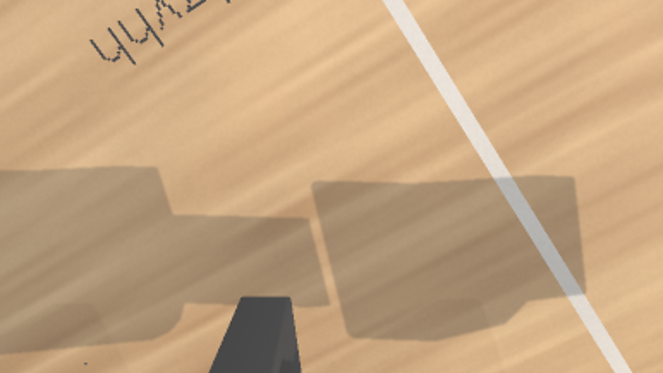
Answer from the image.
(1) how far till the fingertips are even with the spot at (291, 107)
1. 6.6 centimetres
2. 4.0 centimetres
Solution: 2.
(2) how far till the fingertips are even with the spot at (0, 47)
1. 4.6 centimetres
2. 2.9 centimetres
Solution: 1.
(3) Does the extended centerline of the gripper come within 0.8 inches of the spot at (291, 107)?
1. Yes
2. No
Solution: 2.
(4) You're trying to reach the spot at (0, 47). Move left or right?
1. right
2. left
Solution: 2.
